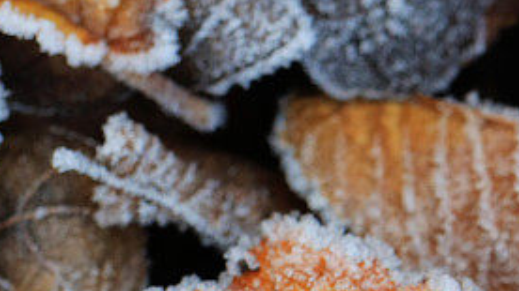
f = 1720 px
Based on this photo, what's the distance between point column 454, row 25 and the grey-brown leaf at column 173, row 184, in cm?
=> 2.6 cm
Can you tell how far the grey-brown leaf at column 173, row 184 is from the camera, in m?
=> Close to 0.131 m.
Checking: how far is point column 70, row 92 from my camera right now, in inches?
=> It's 5.2 in away.
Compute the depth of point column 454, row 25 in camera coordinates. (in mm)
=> About 136 mm from the camera.
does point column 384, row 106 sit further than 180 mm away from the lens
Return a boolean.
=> false
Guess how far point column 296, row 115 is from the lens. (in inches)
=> 5.4 in.
